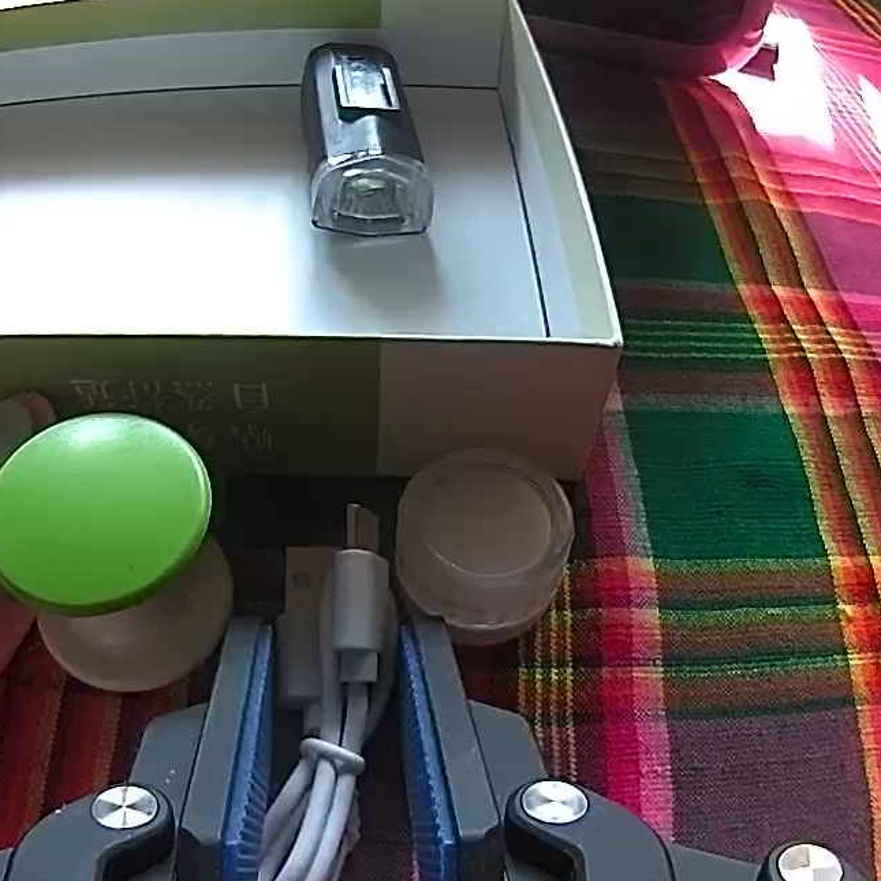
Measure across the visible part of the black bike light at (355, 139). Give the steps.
True size: about 2.5 cm
Edge pixels: (309, 142), (417, 136)
Apparent size = sqrt((417 - 309)^2 + (142 - 136)^2) = 108 px
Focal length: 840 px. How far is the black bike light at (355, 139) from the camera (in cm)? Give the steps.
Distance = focal length * true size / apparent size = 840 * 2.5 / 108 = 19.4 cm
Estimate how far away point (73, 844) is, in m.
0.072
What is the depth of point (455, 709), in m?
0.096
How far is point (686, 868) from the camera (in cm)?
7.0
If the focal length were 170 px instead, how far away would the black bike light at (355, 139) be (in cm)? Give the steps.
Distance = focal length * true size / apparent size = 170 * 2.5 / 108 = 3.9 cm
